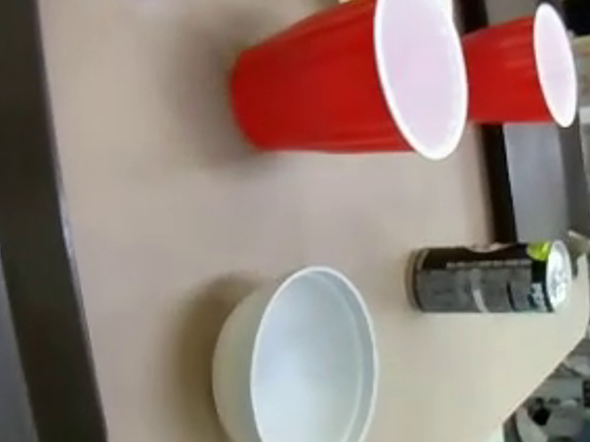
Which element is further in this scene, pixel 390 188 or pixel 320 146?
pixel 390 188

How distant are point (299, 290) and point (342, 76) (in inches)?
5.08

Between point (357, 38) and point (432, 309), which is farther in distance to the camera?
point (432, 309)

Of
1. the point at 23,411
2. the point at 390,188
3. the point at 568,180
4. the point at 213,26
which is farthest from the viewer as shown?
the point at 568,180

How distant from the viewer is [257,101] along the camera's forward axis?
40.8cm

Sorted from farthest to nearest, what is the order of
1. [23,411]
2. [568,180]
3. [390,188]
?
[568,180], [390,188], [23,411]

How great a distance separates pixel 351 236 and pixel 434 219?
0.446ft

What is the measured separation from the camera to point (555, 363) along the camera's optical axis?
2.855 feet

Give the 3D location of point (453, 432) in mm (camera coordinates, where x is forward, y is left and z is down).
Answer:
(635, -140, 184)

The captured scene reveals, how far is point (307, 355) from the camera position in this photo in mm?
448

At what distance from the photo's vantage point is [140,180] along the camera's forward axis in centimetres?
37.0

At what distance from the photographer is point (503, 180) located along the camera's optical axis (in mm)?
730

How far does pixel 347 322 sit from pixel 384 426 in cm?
13.1

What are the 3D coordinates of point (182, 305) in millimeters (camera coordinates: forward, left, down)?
(388, 59, 43)

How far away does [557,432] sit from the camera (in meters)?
2.67

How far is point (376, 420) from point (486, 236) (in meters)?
0.26

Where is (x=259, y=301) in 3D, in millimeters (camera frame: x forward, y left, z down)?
(383, 18, 41)

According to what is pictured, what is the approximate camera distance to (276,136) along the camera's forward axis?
0.42 meters

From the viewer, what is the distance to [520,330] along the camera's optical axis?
782 millimetres

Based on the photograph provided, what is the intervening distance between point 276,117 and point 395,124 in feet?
0.24

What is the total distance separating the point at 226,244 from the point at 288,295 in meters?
0.04

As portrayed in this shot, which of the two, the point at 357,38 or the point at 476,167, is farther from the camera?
the point at 476,167

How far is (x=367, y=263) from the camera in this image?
21.35 inches
